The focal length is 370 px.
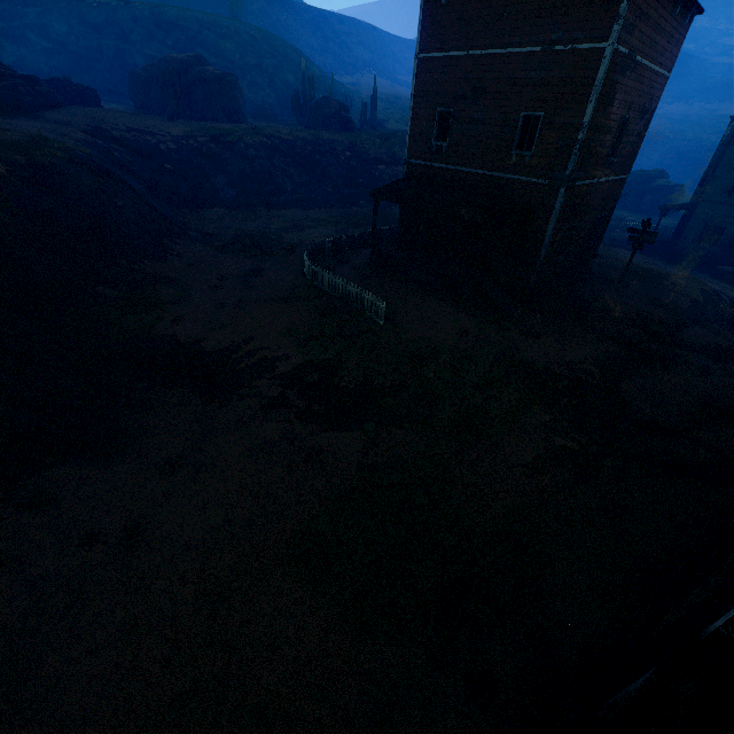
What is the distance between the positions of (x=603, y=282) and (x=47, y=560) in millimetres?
24983

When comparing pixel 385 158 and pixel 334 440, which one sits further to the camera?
pixel 385 158

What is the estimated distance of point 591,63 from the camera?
12070 millimetres

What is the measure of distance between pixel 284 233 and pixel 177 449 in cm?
1791

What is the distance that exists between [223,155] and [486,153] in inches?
935

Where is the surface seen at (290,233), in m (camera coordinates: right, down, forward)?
(-5.25, -9.20, 25.27)

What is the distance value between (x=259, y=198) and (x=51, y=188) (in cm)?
1568

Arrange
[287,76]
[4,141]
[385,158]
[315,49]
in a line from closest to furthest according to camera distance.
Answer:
[4,141], [385,158], [287,76], [315,49]

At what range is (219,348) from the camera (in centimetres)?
1401

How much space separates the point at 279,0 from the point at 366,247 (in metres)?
83.1

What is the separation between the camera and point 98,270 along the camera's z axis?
1531cm

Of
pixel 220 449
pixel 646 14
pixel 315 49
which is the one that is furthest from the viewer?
pixel 315 49

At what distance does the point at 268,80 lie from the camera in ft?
176

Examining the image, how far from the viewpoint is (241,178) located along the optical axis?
2978 cm

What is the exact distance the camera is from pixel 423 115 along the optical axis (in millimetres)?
16844

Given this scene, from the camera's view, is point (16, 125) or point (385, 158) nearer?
point (16, 125)

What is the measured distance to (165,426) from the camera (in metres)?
12.4

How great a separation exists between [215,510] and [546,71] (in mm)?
18010

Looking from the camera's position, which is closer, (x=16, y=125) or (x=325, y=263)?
(x=325, y=263)

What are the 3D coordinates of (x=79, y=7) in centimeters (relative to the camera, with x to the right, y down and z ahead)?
(-3772, -4721, 4819)

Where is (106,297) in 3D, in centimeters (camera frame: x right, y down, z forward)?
(-1049, -279, 1476)

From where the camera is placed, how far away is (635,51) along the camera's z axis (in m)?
12.9

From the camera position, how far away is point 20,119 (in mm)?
23812
